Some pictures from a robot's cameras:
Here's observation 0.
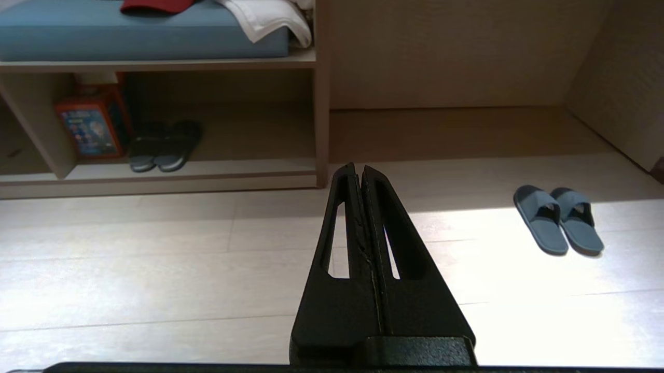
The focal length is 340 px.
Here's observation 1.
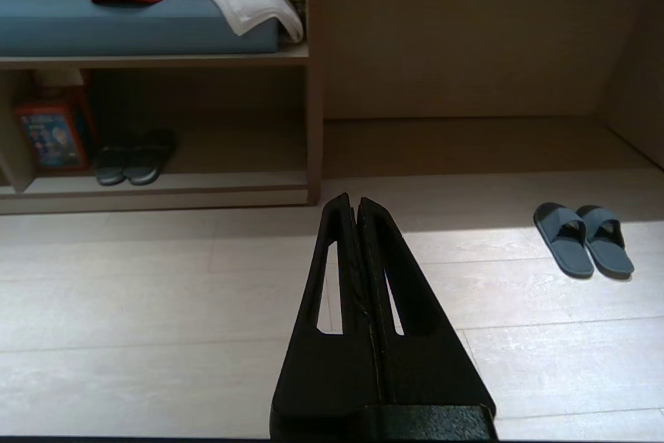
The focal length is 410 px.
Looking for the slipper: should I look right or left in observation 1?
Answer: right
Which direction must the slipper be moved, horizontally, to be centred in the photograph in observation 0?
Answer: left
